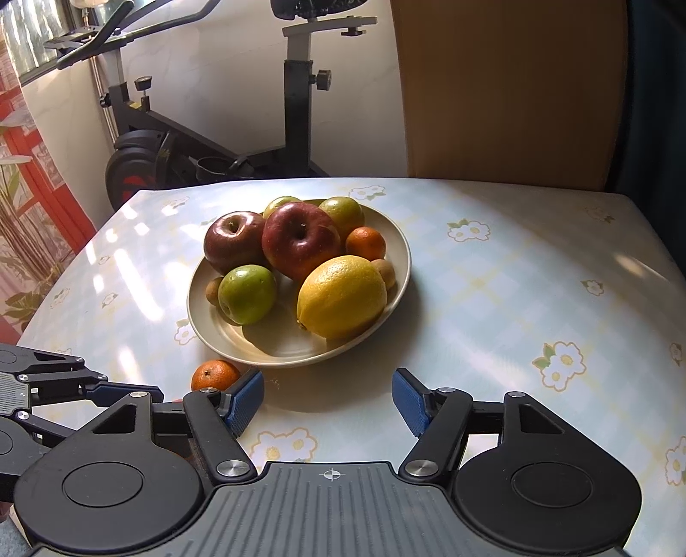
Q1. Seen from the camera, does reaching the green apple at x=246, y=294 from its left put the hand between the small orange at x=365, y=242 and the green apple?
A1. no

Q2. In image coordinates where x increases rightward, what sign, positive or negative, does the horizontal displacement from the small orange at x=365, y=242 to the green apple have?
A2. negative

